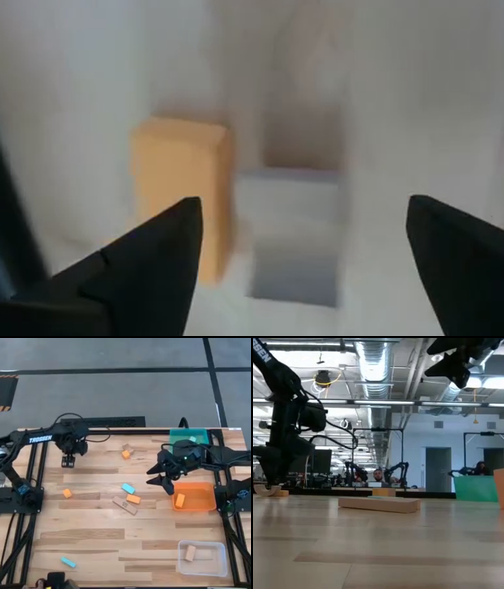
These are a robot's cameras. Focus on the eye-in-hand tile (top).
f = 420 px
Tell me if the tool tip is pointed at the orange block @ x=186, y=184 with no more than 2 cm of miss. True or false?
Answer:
False
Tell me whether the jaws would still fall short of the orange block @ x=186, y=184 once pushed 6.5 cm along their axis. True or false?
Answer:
False
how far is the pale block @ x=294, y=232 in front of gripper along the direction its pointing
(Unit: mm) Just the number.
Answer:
47
